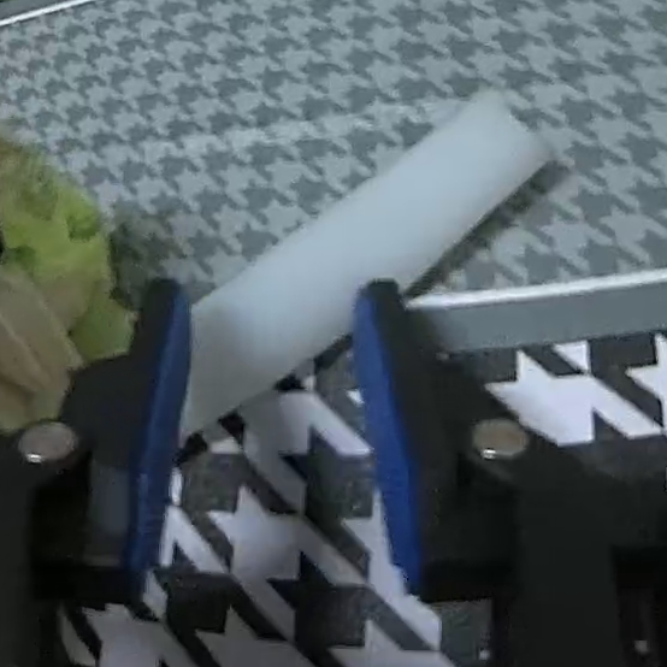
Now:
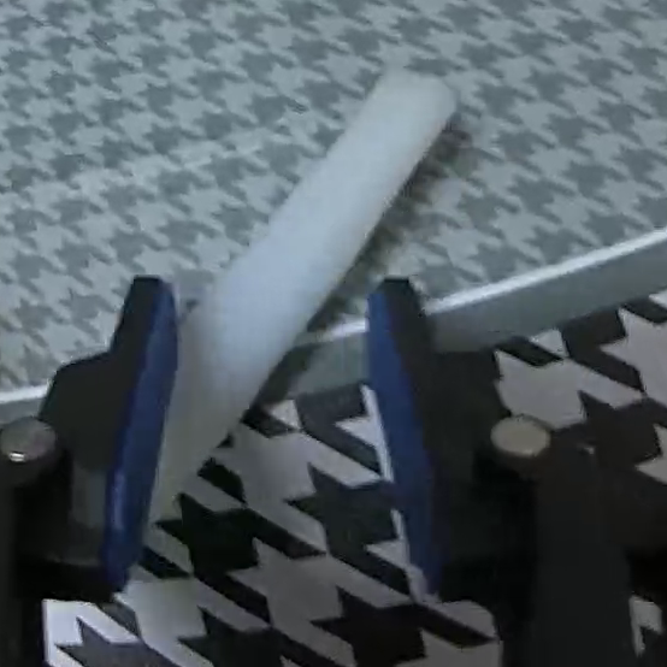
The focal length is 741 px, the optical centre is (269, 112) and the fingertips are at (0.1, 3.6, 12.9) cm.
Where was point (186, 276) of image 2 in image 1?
[250, 235]
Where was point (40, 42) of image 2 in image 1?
[184, 25]
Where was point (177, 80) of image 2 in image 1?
[290, 67]
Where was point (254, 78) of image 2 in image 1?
[356, 71]
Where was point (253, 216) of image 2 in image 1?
[325, 191]
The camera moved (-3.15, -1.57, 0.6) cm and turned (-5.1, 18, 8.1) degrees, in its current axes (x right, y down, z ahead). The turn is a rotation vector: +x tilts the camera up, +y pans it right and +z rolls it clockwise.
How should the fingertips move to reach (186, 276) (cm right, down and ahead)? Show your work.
Match in image 1: (250, 235)
Lens distortion: small
Without the rotation = (250, 235) rotated by (5.1, -18, -8.1) degrees = (24, 191)
Parallax in x = 24 - 186 = -162 px
Pixels from centre = 24 - 269 = -245 px
Depth = (focal length × move right - pixels from centre × move ahead) / parallax = (741 × (-3.15) - (-245) × 0.6) / (-162) = (-2334.15 - (-147)) / (-162) = -2187.15 / (-162) = 13.5 cm
Right of the camera = (x - centre x) × depth / focal length = (186 - 269) × 13.5 / 741 = -1.5 cm
Down from the camera = (y - centre y) × depth / focal length = (276 - 112) × 13.5 / 741 = 3.0 cm
Offset = (right, down, depth) - fingertips = (-1.5, 3.0, 13.5) - (0.1, 3.6, 12.9) = (-1.6, -0.6, 0.6) cm
Between the fingers? maybe
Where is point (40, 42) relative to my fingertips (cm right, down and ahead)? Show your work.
Match in image 1: (184, 25)
Lens distortion: small
Without the rotation = (184, 25) rotated by (5.1, -18, -8.1) degrees = (-90, -23)
Parallax in x = -90 - 40 = -130 px
Pixels from centre = -90 - 269 = -359 px
Depth = (focal length × move right - pixels from centre × move ahead) / parallax = (741 × (-3.15) - (-359) × 0.6) / (-130) = (-2334.15 - (-215.4)) / (-130) = -2118.75 / (-130) = 16.3 cm
Right of the camera ≈ -5.2 cm
Down from the camera ≈ -1.6 cm
Offset = (right, down, depth) - fingertips = (-5.2, -1.6, 16.3) - (0.1, 3.6, 12.9) = (-5.3, -5.2, 3.4) cm
Between the fingers? no
